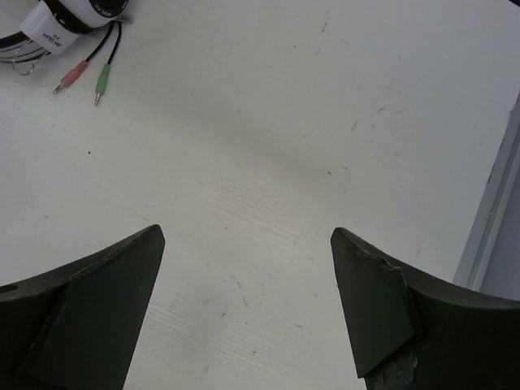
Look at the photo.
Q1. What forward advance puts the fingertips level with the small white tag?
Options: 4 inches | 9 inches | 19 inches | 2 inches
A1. 9 inches

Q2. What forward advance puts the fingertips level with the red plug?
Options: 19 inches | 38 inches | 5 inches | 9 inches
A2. 9 inches

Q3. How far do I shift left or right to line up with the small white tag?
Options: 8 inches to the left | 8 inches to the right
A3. 8 inches to the left

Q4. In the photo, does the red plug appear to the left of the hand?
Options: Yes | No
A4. Yes

